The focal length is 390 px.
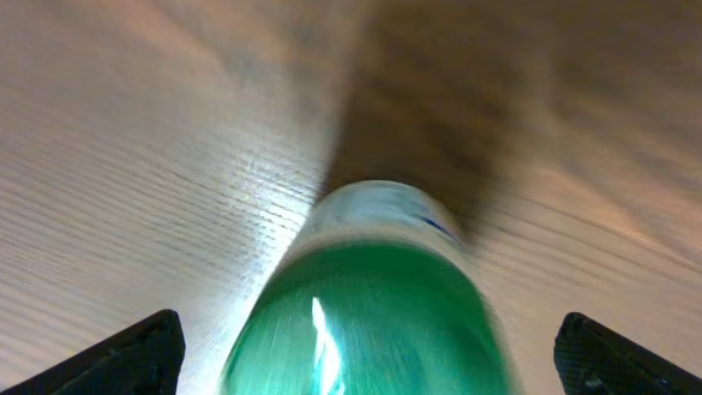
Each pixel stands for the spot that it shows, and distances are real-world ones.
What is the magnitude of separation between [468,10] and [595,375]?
0.116m

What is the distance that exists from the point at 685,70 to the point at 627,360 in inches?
4.64

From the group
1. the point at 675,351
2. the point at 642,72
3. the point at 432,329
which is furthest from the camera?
the point at 675,351

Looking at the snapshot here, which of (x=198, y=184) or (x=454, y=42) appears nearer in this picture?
(x=454, y=42)

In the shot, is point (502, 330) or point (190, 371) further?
point (190, 371)

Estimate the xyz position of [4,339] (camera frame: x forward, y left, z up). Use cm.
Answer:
(19.9, 17.1, -7.0)

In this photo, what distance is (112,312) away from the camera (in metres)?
0.187

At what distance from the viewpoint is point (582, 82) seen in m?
0.135

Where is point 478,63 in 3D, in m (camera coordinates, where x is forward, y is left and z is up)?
(0.137, -0.046, 0.048)

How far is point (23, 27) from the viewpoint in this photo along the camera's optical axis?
15.3 cm

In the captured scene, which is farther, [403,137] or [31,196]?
[31,196]

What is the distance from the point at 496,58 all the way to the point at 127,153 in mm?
149

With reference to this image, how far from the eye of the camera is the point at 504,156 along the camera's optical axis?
146mm

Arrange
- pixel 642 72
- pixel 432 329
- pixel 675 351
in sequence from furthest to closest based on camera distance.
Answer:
pixel 675 351 > pixel 642 72 > pixel 432 329

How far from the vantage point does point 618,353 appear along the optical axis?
7.0cm

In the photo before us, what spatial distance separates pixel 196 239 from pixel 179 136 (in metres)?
0.044

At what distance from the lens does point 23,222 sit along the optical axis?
0.178 meters

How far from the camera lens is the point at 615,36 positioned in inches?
5.11

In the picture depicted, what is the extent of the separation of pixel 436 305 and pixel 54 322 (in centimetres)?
20.2

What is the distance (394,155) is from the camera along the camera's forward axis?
150mm

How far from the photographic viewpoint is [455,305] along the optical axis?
2.90 inches

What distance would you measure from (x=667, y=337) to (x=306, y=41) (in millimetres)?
192

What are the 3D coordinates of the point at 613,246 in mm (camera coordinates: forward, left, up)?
(151, -105, -20)
